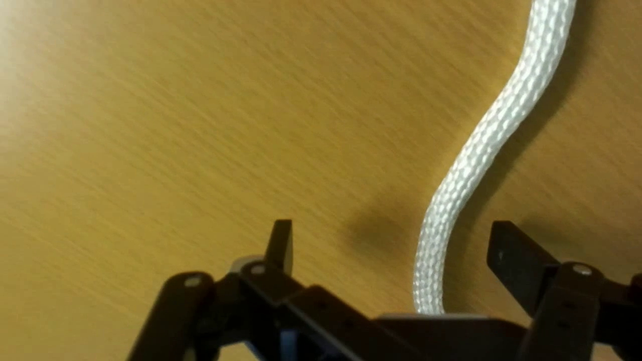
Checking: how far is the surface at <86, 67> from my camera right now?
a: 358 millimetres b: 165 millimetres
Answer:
b: 165 millimetres
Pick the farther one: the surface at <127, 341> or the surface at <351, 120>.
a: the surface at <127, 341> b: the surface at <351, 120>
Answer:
a: the surface at <127, 341>
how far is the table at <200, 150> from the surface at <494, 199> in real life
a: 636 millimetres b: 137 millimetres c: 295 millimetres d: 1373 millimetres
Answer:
b: 137 millimetres
